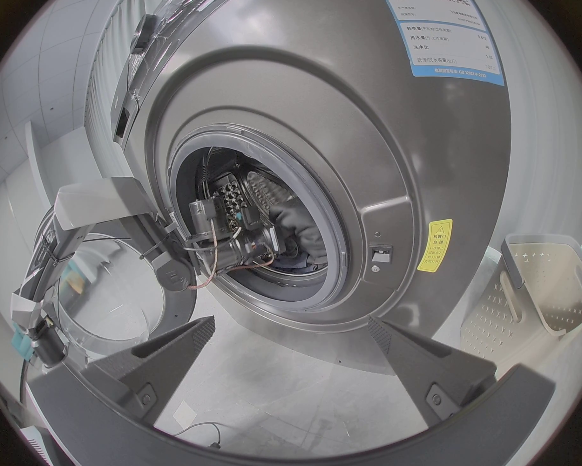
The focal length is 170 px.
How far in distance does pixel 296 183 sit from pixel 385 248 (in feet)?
0.333

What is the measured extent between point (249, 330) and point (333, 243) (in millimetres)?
634

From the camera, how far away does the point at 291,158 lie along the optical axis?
131 mm

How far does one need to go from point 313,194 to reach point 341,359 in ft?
1.505

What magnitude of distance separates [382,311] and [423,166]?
0.591 ft

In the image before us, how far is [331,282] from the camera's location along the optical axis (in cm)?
20.0

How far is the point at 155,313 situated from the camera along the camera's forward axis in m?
0.296

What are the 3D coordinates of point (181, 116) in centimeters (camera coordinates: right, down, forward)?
(-13.2, -14.2, 15.1)

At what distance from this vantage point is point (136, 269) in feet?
0.863

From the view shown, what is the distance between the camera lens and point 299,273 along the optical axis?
0.364 metres

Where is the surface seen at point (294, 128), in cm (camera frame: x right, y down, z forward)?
(0.3, -8.3, 11.8)

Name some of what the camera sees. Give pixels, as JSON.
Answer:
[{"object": "cream laundry basket", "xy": [542, 291]}]

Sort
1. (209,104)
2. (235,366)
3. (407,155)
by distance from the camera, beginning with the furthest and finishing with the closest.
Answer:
1. (235,366)
2. (209,104)
3. (407,155)

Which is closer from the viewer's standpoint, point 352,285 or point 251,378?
point 352,285

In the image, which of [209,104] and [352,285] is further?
[352,285]

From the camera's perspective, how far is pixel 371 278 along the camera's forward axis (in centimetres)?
17.0

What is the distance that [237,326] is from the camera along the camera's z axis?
0.640 meters

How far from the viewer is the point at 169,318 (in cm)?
32.2
